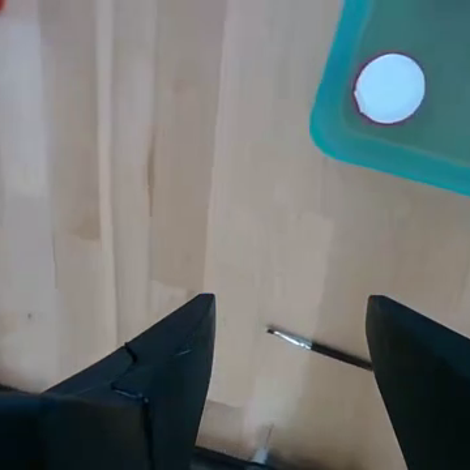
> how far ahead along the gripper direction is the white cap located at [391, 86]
Around 3.4 in forward.
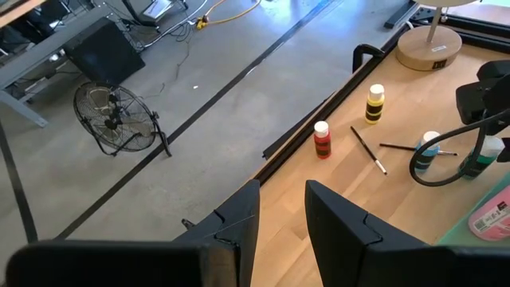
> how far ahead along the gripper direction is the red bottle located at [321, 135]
Around 15.7 in forward.
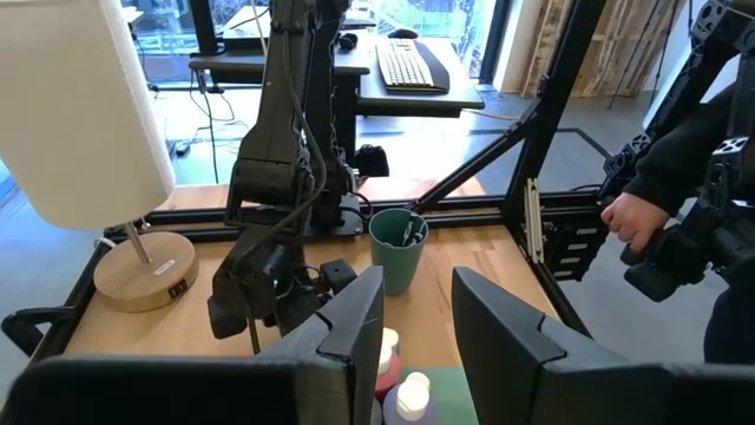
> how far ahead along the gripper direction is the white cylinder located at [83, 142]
Around 11.5 in forward.
